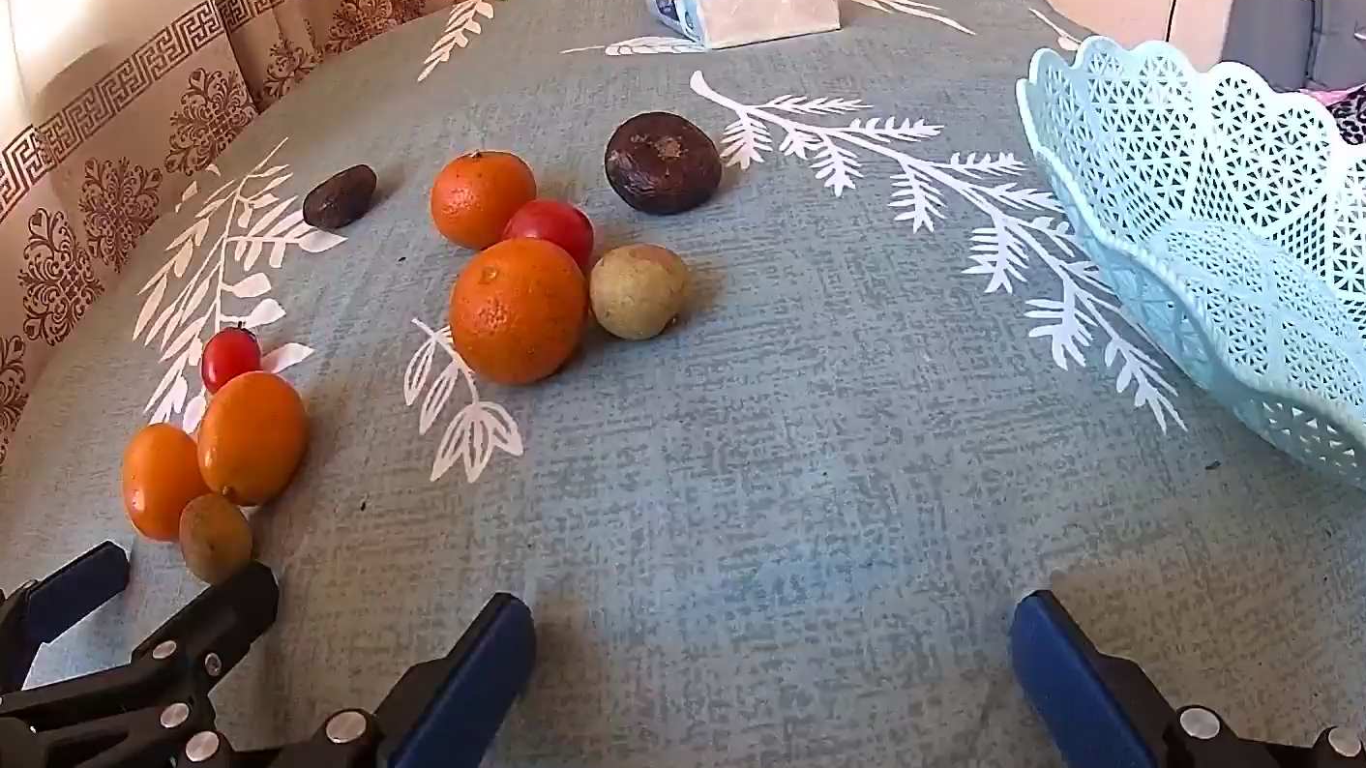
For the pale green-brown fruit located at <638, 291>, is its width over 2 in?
No.
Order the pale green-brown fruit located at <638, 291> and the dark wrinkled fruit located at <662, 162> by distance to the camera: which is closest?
The pale green-brown fruit is closest.
